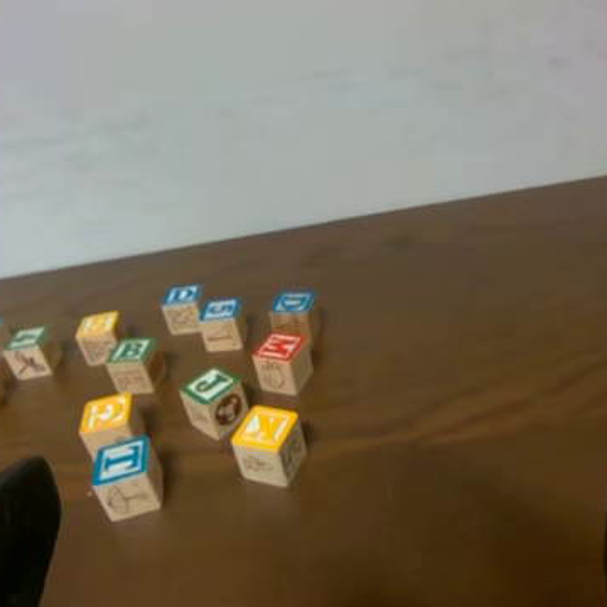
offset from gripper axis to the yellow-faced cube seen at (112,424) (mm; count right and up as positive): [-129, -135]
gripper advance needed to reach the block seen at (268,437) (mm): 172
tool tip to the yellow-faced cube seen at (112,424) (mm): 272
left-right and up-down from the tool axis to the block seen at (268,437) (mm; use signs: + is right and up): [-30, -123]
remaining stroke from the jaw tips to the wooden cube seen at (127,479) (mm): 154
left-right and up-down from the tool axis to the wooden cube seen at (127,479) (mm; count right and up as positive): [-105, -138]
